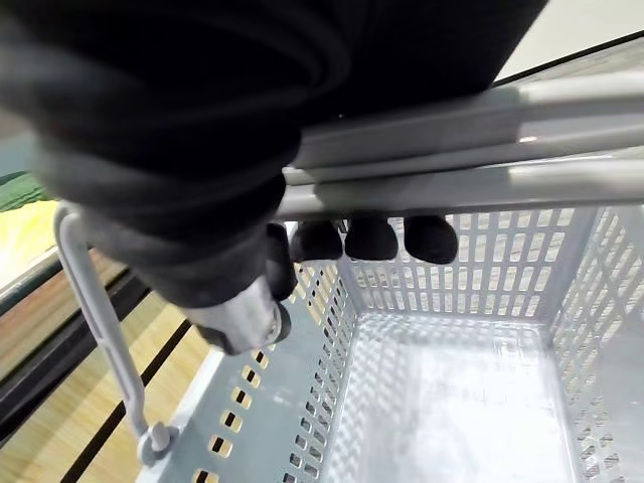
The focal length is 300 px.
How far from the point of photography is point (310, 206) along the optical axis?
0.104 m

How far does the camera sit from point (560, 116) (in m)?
0.070

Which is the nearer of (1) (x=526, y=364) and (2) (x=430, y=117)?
(2) (x=430, y=117)

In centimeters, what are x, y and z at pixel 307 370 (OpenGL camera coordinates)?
(-0.7, -10.9, -28.1)

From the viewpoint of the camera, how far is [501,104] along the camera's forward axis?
0.071 meters

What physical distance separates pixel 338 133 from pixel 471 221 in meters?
0.239

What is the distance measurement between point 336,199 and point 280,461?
0.221 meters

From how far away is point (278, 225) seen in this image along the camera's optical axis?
10.8 cm

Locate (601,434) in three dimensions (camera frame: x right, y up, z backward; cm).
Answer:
(20.7, -13.1, -21.4)

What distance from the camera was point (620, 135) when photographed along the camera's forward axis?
0.071 meters

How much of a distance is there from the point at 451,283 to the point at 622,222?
14.9 cm

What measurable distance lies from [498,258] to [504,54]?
0.885 feet

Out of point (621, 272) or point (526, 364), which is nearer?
point (621, 272)

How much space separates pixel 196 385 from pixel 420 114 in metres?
0.171

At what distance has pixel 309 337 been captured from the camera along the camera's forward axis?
288 millimetres

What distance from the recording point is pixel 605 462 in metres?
0.209

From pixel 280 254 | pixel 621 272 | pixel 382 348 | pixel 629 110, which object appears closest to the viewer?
pixel 629 110

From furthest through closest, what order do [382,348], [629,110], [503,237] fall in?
[382,348] → [503,237] → [629,110]

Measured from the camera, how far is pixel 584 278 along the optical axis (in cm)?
24.8

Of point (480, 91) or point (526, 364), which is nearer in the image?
point (480, 91)

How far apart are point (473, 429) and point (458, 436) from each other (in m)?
0.015

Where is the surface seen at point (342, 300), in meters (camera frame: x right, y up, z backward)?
(0.033, -0.056, -0.357)

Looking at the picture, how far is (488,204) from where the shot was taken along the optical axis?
85 mm
